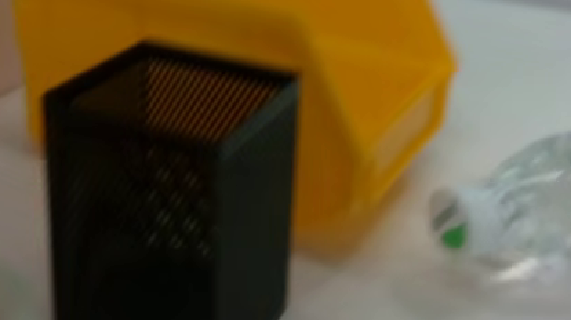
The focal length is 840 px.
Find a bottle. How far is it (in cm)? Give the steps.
Pixel: (559, 208)
Opposite edges: (532, 145), (553, 273)
Size in pixels = √((553 − 532)² + (273 − 145)²) = 130 px
Real size ≈ 6.1 cm
Distance from the camera = focal length × real size ÷ size in pixels = 840 × 6.1 ÷ 130 = 39.4 cm
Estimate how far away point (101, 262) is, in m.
0.307
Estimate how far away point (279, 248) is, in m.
0.336
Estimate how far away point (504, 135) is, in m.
0.529
